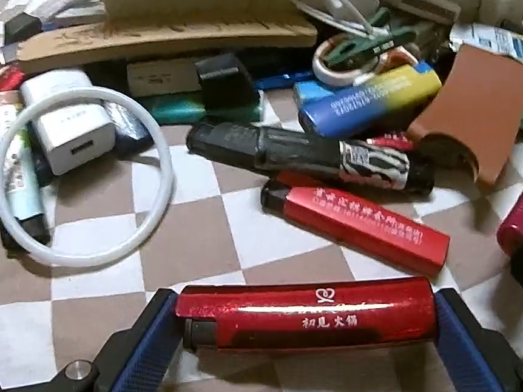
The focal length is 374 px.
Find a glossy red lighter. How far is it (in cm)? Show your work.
Location: (313, 329)
Opposite edges: (304, 283), (307, 349)
Apparent size = √((307 - 304)² + (349 - 283)²) = 66 px
Physical size ≈ 2.0 cm
Depth = focal length × physical size / apparent size = 374 × 2.0 / 66 = 11.3 cm
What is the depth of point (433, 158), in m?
0.164
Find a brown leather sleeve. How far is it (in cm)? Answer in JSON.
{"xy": [477, 120], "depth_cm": 15.9}
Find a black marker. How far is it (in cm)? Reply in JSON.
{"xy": [307, 156], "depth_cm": 14.9}
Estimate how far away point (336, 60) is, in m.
0.191
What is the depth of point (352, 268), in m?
0.140
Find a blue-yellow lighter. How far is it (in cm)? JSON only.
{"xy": [368, 98], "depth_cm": 16.9}
